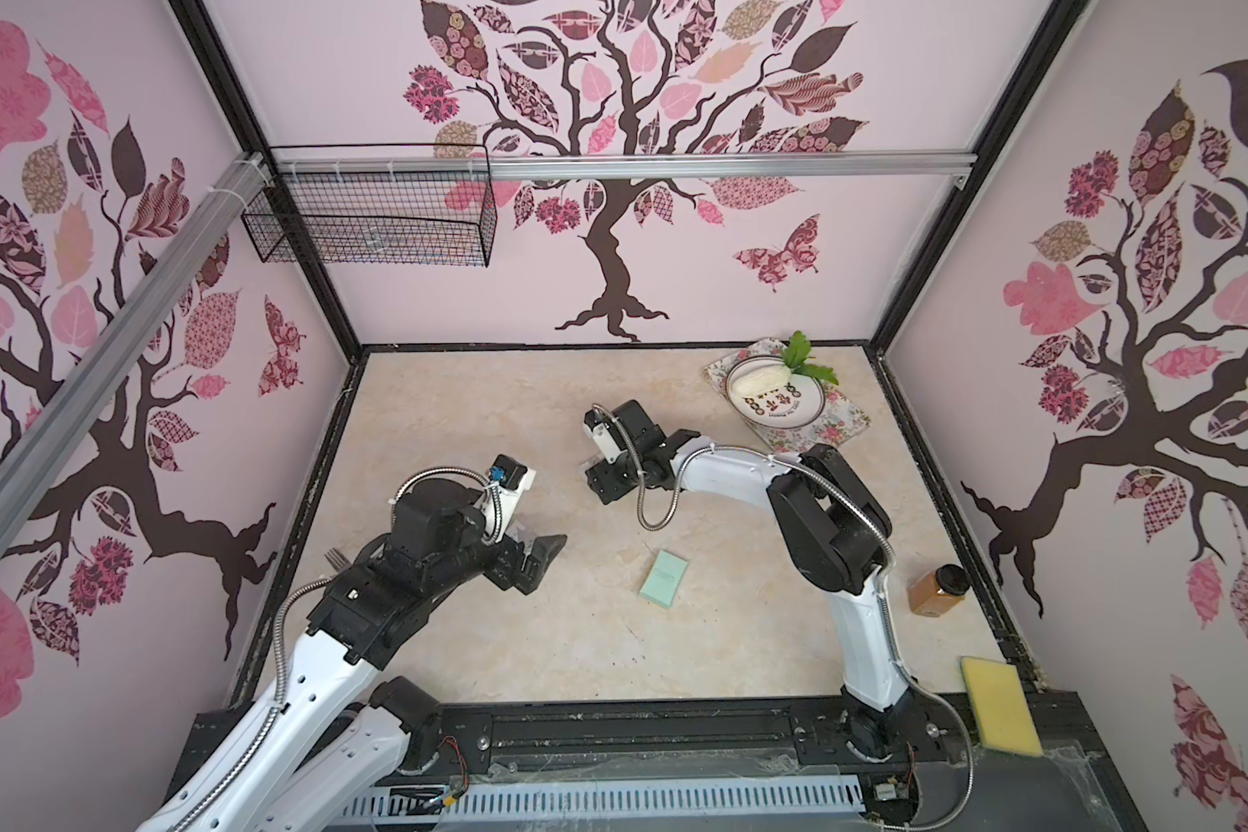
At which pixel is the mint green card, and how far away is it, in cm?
(667, 570), 88.5 cm
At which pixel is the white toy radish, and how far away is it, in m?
(797, 350), 1.165 m
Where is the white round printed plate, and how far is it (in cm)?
(804, 396), 113.1 cm
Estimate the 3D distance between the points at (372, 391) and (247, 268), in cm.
36.8
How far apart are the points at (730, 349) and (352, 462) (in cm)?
81.4
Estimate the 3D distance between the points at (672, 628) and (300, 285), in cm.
91.8
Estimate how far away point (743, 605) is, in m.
0.877
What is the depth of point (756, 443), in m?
1.070
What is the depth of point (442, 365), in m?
1.214
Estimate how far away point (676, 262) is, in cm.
113.4
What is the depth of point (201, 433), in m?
0.790
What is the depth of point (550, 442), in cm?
107.9
